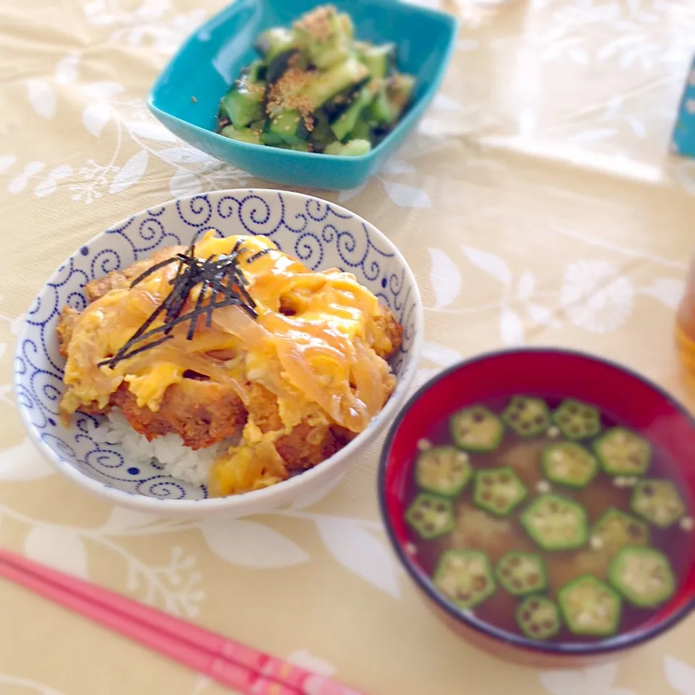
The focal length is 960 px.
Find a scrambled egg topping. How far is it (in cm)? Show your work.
Position in the image: (260, 350)
Edges: (69, 347), (388, 350)
Size in the image = √((388 − 69)² + (350 − 347)²) = 319 px
Physical size ≈ 12.2 cm
Depth = focal length × physical size / size in the image = 960 × 12.2 / 319 = 36.7 cm
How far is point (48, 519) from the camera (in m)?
0.373
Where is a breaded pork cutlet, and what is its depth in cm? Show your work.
Position in the image: (216, 400)
Edges: (59, 342), (352, 435)
Size in the image = √((352 − 59)² + (435 − 342)²) = 307 px
Physical size ≈ 11.7 cm
Depth = focal length × physical size / size in the image = 960 × 11.7 / 307 = 36.6 cm
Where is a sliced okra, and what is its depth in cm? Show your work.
Position in the image: (556, 523)
Edges: (523, 510), (588, 535)
Size in the image = √((588 − 523)² + (535 − 510)²) = 70 px
Physical size ≈ 2.3 cm
Depth = focal length × physical size / size in the image = 960 × 2.3 / 70 = 31.5 cm
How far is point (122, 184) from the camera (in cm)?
51.1
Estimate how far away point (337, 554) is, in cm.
36.1
